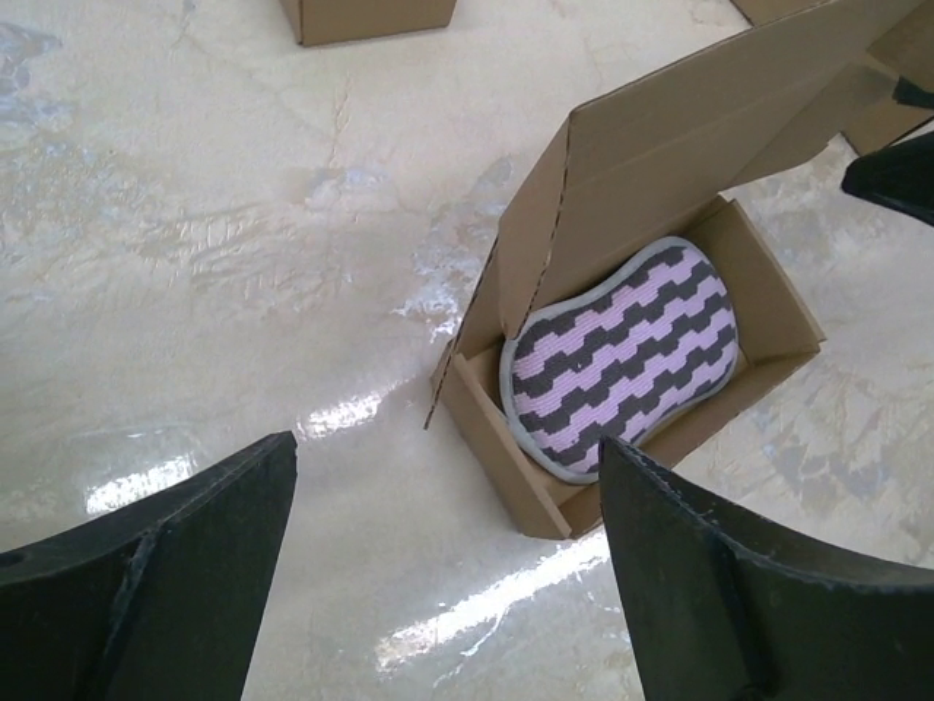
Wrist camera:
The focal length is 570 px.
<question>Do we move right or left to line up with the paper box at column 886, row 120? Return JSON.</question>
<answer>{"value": "right"}</answer>
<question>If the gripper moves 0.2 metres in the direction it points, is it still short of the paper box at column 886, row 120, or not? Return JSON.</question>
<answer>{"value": true}</answer>
